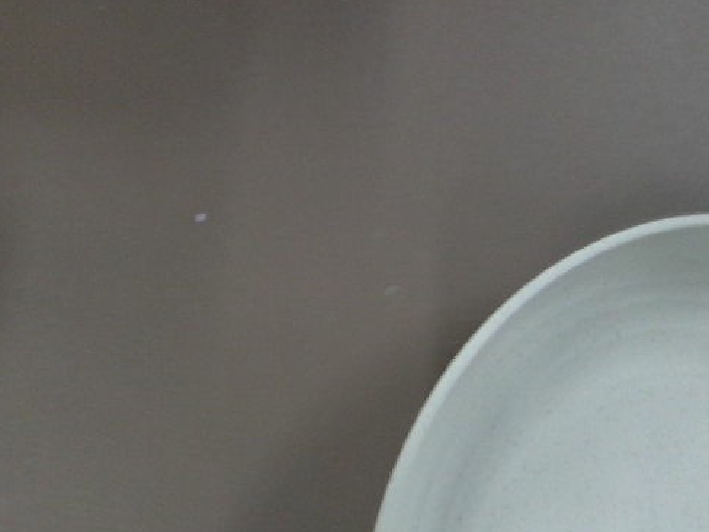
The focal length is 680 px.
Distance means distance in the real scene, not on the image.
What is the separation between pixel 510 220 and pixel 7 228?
5.79 inches

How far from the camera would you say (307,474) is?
7.45 inches

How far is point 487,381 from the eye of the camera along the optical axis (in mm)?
181

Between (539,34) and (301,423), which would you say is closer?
(301,423)

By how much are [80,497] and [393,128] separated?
0.455 feet

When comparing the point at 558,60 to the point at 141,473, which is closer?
the point at 141,473

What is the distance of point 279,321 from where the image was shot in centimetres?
19.4

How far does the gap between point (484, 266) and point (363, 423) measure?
0.06 meters

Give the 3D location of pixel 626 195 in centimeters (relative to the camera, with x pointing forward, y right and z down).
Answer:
(20.7, 8.1, -2.1)

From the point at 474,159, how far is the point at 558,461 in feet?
0.30

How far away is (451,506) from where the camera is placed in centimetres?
18.0

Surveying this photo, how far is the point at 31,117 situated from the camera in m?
0.20

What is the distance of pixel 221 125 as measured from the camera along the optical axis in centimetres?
20.0

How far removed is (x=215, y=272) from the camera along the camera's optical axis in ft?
0.64

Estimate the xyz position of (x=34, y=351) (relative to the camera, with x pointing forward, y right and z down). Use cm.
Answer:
(18.7, -9.1, 2.4)

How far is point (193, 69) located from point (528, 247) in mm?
113

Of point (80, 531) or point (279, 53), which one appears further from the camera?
point (279, 53)

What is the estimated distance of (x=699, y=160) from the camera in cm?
21.0

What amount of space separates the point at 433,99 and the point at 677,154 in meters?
0.08

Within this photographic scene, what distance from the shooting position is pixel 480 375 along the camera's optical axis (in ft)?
0.59

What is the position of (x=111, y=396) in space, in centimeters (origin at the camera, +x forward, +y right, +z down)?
(18.8, -6.9, 3.7)
